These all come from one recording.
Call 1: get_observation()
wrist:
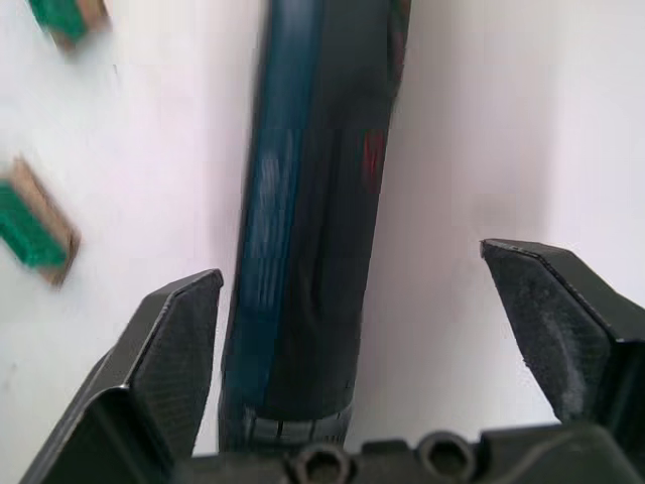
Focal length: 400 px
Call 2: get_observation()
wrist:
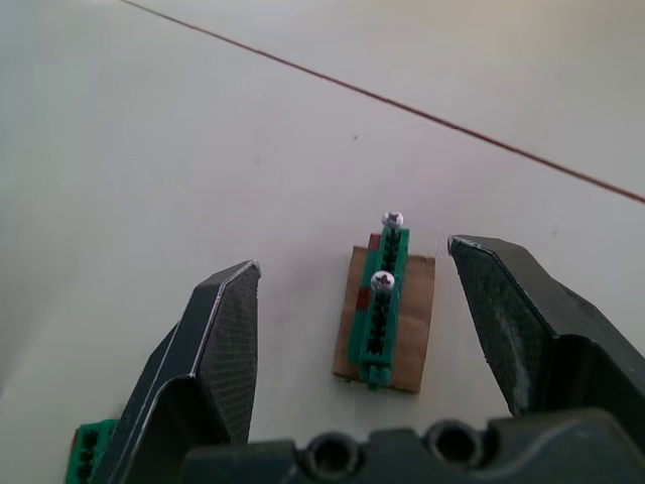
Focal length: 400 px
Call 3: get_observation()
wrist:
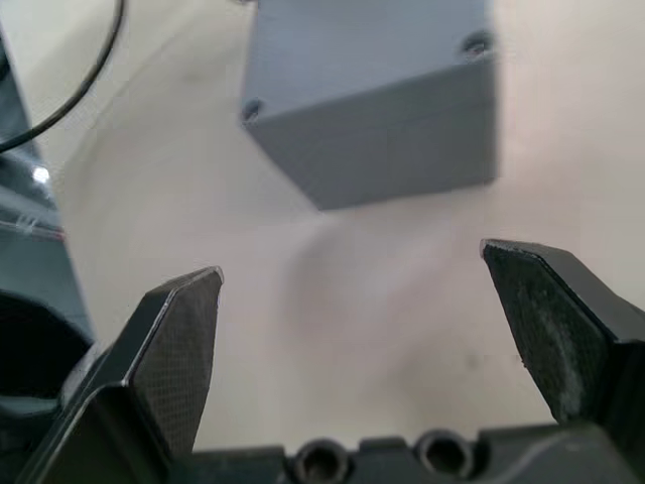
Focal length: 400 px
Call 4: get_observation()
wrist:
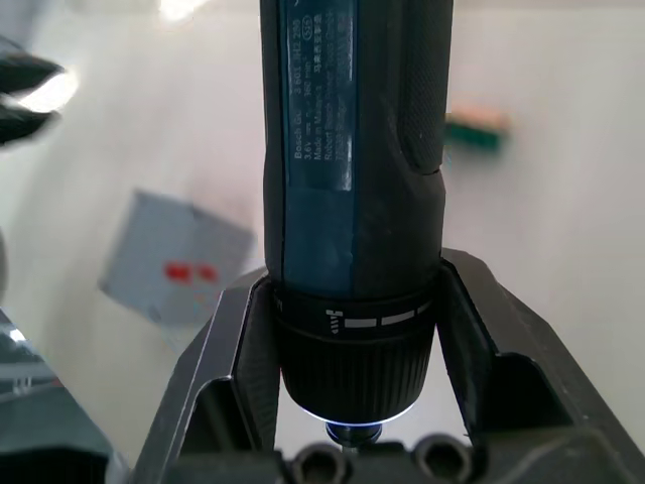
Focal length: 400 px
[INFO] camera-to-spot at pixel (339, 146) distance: 6.6 centimetres
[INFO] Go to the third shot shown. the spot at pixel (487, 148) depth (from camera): 12.6 centimetres
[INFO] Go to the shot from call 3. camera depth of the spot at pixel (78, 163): 27.2 centimetres
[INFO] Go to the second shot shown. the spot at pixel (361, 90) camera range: 20.0 centimetres
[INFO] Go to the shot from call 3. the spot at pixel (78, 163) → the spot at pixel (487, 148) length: 27.1 centimetres
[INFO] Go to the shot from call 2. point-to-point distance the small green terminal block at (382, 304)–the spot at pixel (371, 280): 0.8 centimetres
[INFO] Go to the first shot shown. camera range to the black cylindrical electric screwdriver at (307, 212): 9.4 centimetres
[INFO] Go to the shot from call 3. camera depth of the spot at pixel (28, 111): 31.5 centimetres
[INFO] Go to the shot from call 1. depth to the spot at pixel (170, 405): 7.1 centimetres
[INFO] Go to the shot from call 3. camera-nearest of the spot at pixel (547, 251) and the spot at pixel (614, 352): The spot at pixel (614, 352)
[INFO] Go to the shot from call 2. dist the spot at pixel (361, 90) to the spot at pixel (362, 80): 0.7 centimetres
